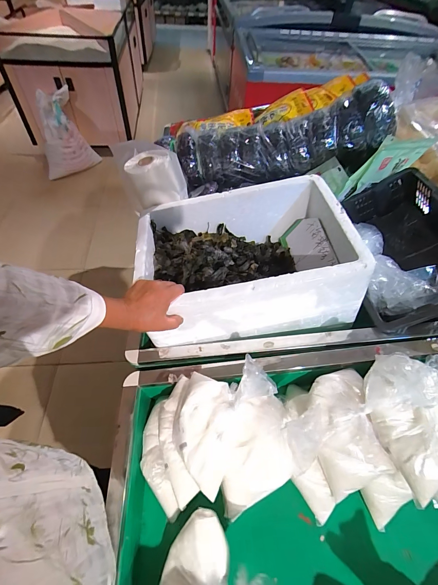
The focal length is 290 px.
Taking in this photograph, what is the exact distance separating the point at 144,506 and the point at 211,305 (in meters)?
0.38

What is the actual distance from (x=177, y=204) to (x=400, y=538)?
771mm

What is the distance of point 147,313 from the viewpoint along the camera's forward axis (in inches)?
19.77

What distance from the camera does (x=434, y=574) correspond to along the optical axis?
1.477ft

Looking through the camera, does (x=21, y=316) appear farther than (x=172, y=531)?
No

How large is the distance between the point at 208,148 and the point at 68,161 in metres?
1.59

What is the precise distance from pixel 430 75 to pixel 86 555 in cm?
191.6

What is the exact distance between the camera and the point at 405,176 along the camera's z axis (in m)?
0.81

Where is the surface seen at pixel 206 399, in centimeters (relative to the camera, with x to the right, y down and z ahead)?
(-2.1, 18.6, 51.4)

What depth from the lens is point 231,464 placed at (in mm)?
477

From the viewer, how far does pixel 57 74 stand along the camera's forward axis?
1.93 m

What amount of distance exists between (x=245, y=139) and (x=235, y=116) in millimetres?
450

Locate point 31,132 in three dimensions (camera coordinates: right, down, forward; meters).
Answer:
(-1.371, -1.171, 2.156)

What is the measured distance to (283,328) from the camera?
25.24 inches

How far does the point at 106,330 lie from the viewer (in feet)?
4.56

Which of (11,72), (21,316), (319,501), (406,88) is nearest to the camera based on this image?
(21,316)

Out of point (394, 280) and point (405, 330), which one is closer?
point (405, 330)

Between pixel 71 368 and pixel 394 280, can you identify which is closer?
pixel 394 280

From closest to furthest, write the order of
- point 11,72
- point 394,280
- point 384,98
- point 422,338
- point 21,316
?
point 21,316, point 422,338, point 394,280, point 384,98, point 11,72

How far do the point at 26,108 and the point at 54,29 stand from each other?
1.714 ft

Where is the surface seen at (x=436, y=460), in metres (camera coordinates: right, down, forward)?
(0.298, 0.230, 0.404)

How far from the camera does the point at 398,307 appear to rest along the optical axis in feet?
2.14

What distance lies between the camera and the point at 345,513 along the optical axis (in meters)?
0.51
